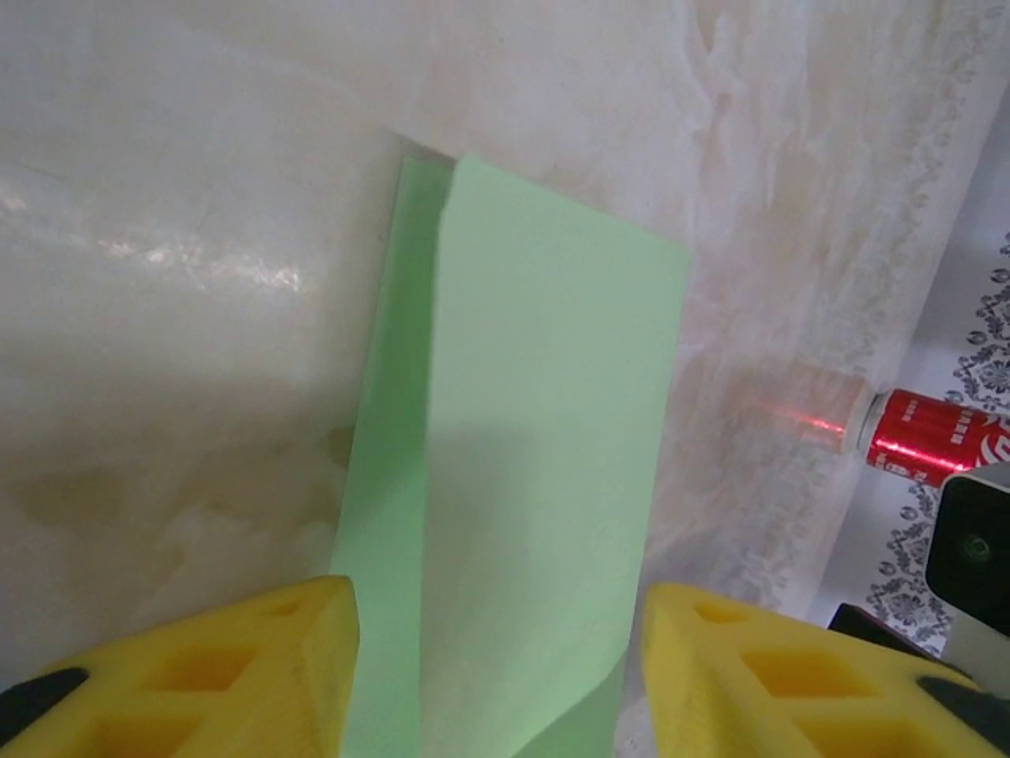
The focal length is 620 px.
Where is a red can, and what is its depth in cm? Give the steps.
Position in the image: (920, 438)
Edge pixels: (925, 482), (946, 402)
Apparent size = √((946 − 925)² + (482 − 402)²) = 83 px
Real size ≈ 6.1 cm
Distance from the camera = focal length × real size ÷ apparent size = 620 × 6.1 ÷ 83 = 45.6 cm
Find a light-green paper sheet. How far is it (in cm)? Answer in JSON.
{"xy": [502, 472], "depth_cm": 11.8}
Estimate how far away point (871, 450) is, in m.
0.484
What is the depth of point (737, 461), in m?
0.251
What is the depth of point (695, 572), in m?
0.254
